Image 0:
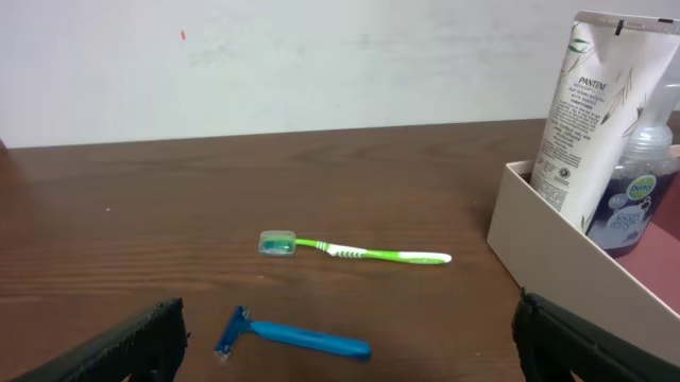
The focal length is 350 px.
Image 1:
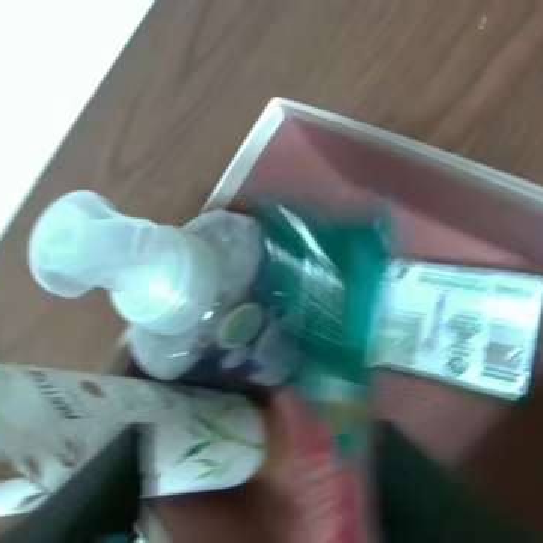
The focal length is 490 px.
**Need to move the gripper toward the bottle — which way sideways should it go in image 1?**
left

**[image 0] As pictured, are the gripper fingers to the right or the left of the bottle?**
left

